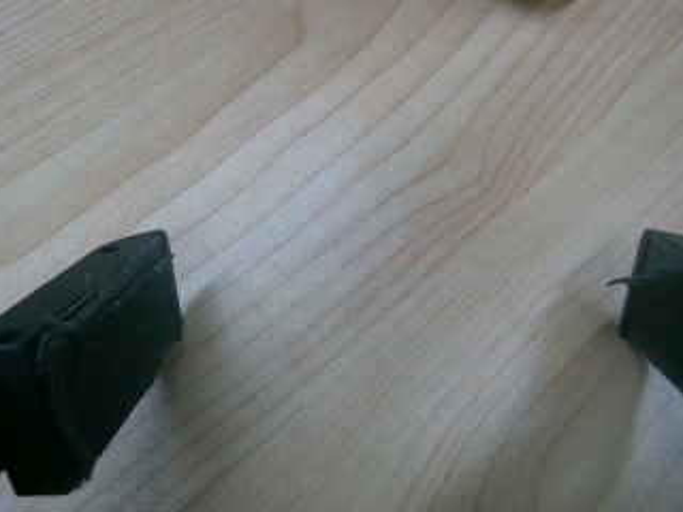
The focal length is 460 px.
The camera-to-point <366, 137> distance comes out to 123 mm.
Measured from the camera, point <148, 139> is 125 mm away.
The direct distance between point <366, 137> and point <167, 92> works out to 57 mm.
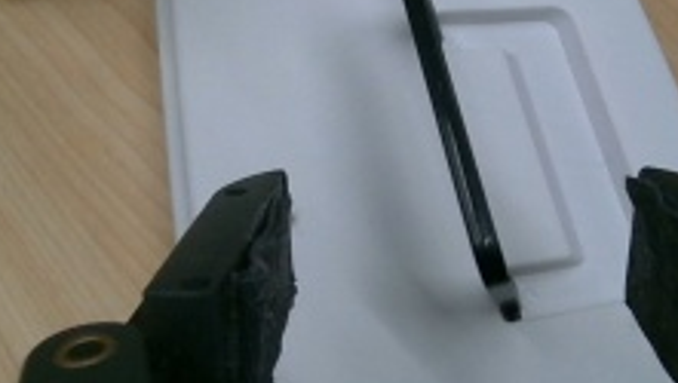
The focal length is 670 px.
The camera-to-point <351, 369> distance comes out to 180 mm.
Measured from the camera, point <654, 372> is 189 mm away.
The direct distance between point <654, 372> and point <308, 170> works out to 119 mm.
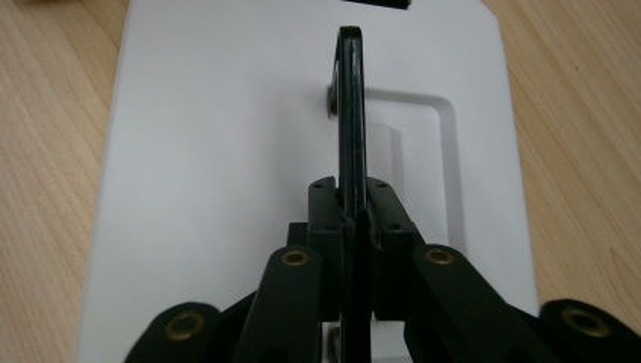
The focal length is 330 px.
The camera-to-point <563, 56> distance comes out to 210 mm.
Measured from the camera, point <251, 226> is 123 mm away.
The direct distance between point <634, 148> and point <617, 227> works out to 55 mm.
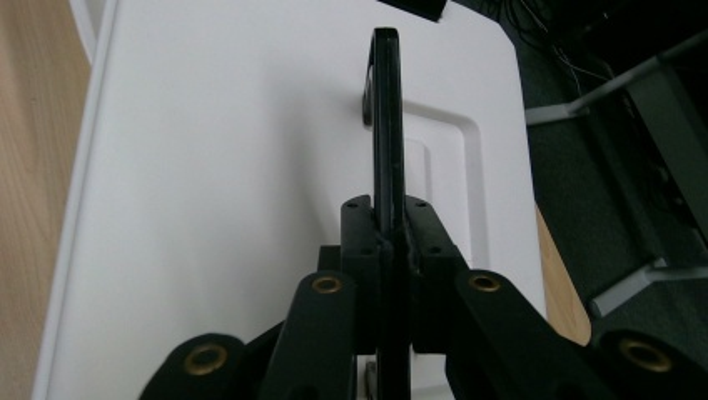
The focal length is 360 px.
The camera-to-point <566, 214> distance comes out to 1409 mm.
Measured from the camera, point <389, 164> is 92 mm away.
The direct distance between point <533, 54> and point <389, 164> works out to 1804 mm.
